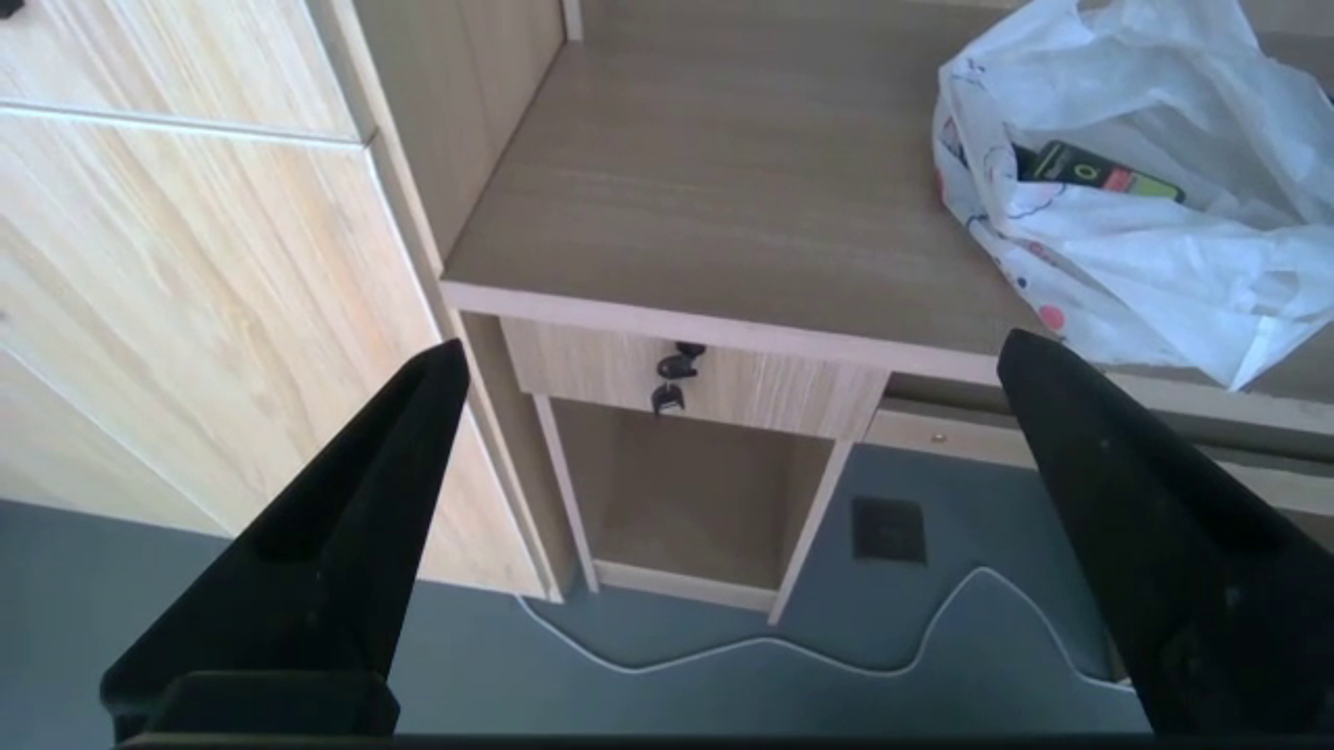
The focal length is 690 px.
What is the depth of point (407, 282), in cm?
46.5
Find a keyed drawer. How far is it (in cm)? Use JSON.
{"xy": [772, 392], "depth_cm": 53.1}
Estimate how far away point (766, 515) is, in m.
0.968
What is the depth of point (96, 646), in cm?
98.6
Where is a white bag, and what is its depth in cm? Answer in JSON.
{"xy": [1170, 284], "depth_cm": 39.5}
